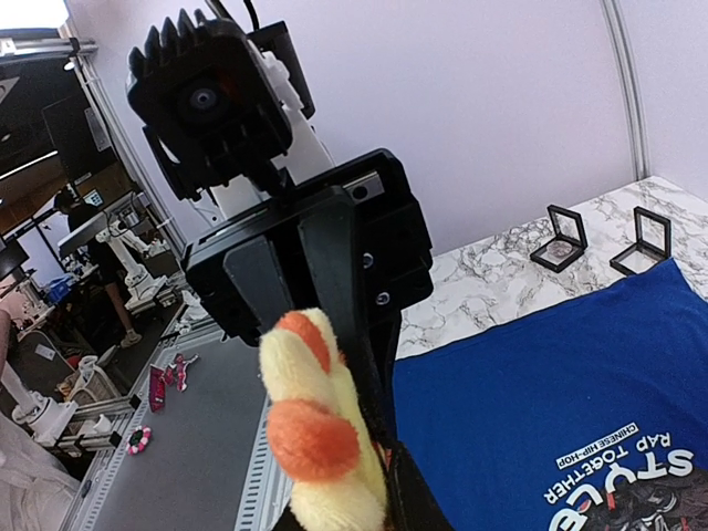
In this image, the depth of point <654, 243> is roughly 47.1cm.
The z-distance from the camera to point <445, 509> is 31.7cm.
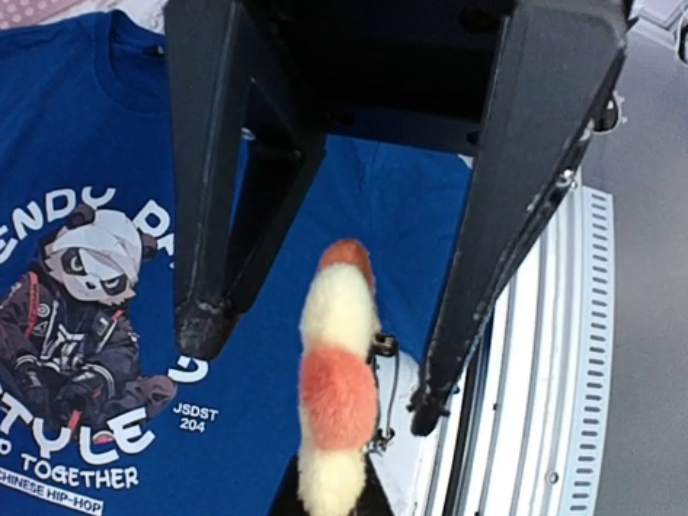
In this image, the depth of point <637, 470> is roughly 38.1cm.
The z-distance from the camera to point <387, 135> is 14.2cm.
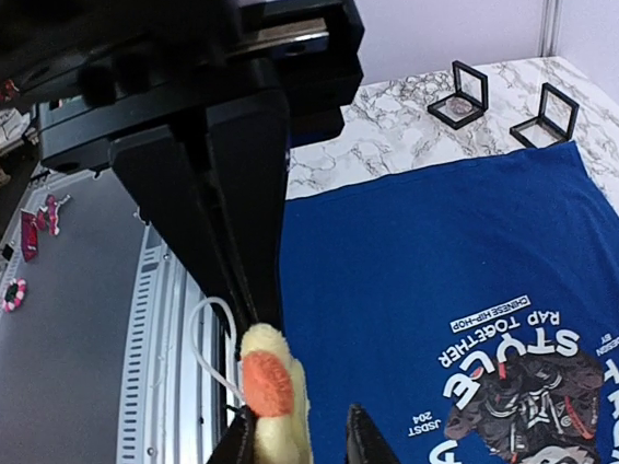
In this image, the depth of point <537, 460> is roughly 25.2cm.
The z-distance from the camera to point <240, 288> is 10.2cm.
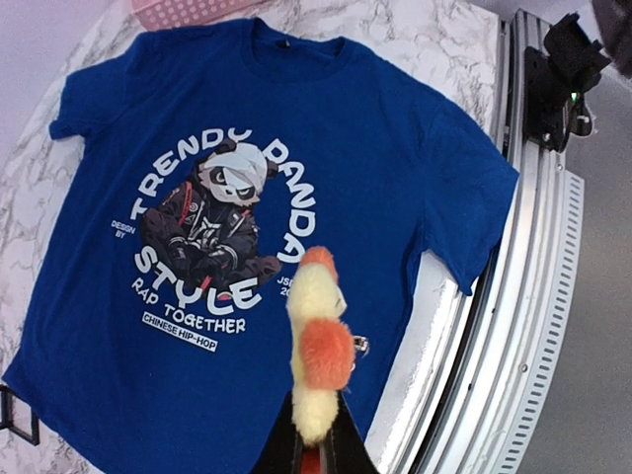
In this image, the depth of point <502, 388> is roughly 32.2cm.
The z-distance from the camera to point <98, 254> is 35.6cm.
